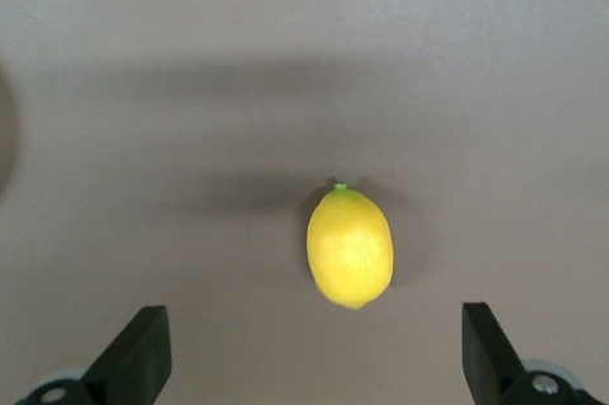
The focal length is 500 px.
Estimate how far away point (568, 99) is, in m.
0.391
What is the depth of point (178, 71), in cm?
40.0
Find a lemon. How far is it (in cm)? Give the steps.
Position in the image: (348, 235)
Endpoints: (340, 184), (358, 307)
Size in pixels = √((358 - 340)² + (307 - 184)²) = 124 px
Actual size ≈ 9.3 cm
Depth = focal length · actual size / size in pixels = 500 · 9.3 / 124 = 37.5 cm
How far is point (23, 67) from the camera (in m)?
0.405
